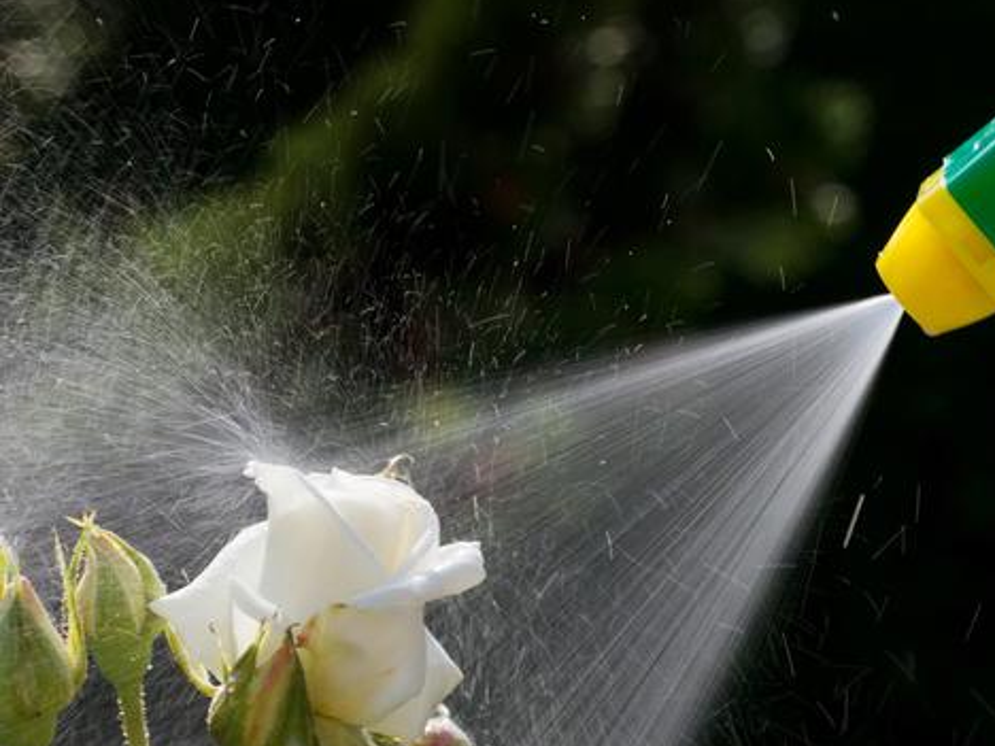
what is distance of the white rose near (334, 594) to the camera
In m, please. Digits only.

0.508

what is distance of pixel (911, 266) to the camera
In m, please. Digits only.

0.716

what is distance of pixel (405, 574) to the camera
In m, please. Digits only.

0.515

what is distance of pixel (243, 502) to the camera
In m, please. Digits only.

0.770

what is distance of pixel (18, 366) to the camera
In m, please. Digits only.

0.775

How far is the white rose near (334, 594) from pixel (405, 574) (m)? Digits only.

0.012

